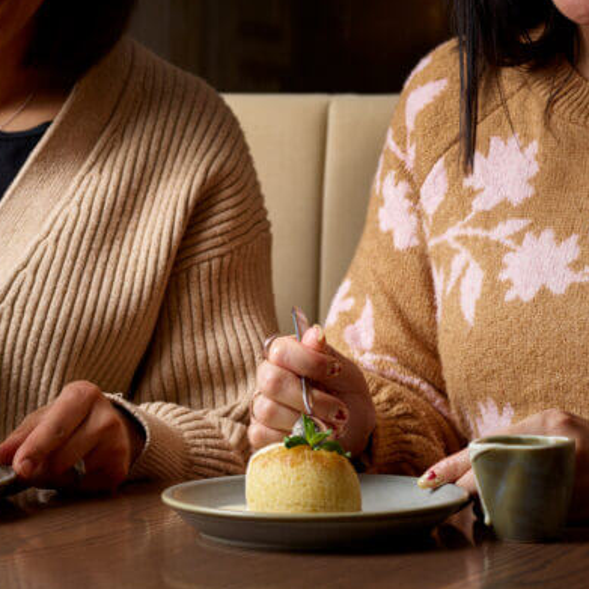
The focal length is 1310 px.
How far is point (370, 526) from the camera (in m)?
0.93
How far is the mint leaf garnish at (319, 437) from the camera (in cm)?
101.4
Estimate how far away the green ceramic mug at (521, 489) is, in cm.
98.1
